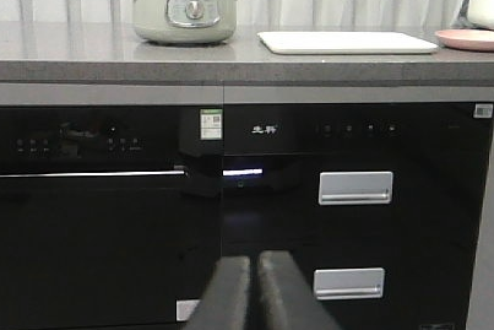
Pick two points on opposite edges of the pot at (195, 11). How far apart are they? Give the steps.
Physical size ≈ 23.0 cm
Edge pixels: (134, 11), (235, 11)
Size in the image = 235 - 134 = 101 px
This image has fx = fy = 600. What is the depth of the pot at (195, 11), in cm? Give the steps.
Distance = focal length · physical size / size in the image = 600 · 23.0 / 101 = 136.6 cm
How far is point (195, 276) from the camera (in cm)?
133.9
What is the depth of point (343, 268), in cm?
138.0
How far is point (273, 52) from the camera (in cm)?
129.9
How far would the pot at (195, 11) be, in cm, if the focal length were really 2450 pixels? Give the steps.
Distance = focal length · physical size / size in the image = 2450 · 23.0 / 101 = 557.9 cm
